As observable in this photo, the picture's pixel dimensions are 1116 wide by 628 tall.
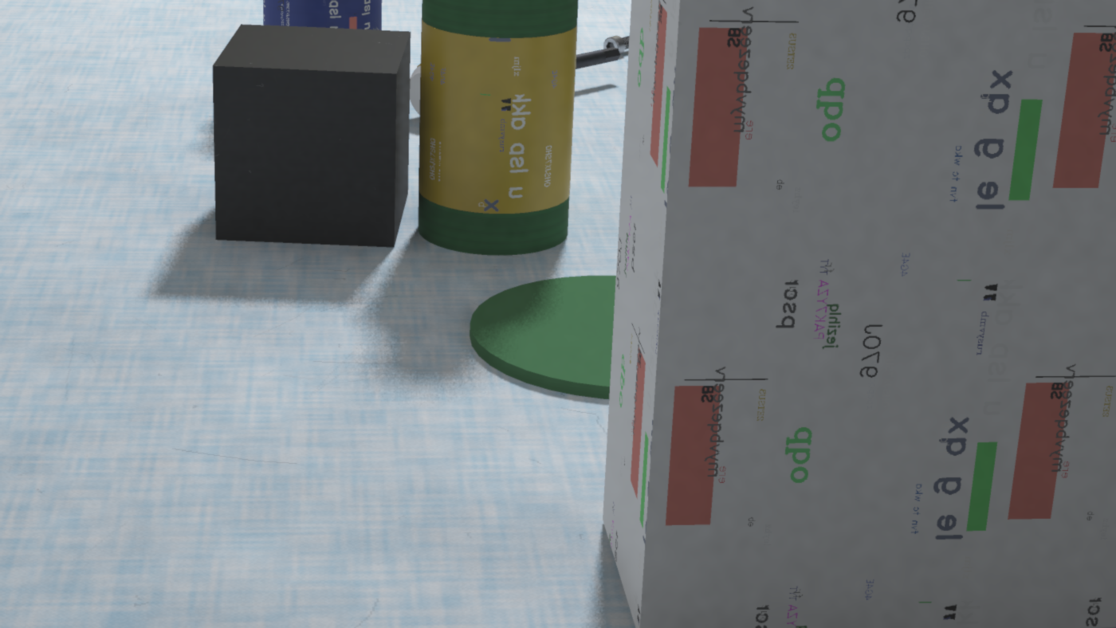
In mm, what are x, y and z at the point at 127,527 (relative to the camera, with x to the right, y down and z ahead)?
(-105, 52, 493)

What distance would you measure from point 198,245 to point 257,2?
1.226 feet

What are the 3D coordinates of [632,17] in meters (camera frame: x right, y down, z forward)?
(0.017, -0.067, 0.457)

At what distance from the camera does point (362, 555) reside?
19.09 inches

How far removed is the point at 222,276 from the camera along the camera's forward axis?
25.91 inches

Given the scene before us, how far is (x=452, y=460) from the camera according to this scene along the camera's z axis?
0.536 metres

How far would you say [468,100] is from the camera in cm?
67.0

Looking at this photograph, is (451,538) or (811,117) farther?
(451,538)

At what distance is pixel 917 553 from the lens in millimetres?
452

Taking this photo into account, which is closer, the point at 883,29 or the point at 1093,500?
the point at 883,29

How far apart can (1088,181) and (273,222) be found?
0.336 m

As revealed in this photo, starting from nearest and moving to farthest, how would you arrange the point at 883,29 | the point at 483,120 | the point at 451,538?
1. the point at 883,29
2. the point at 451,538
3. the point at 483,120

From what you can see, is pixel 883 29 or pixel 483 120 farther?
pixel 483 120

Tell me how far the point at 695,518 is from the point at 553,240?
0.267 meters

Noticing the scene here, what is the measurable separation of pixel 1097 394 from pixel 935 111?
7.7cm

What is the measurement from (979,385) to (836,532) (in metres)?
0.045

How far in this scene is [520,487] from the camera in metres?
0.523

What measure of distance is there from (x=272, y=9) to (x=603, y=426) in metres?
0.347

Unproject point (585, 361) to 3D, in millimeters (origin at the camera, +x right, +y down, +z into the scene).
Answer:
(8, 14, 593)

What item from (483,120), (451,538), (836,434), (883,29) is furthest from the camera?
(483,120)

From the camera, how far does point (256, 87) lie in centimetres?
67.2

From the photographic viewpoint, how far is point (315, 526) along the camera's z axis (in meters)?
0.498

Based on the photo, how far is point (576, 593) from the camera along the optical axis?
472mm
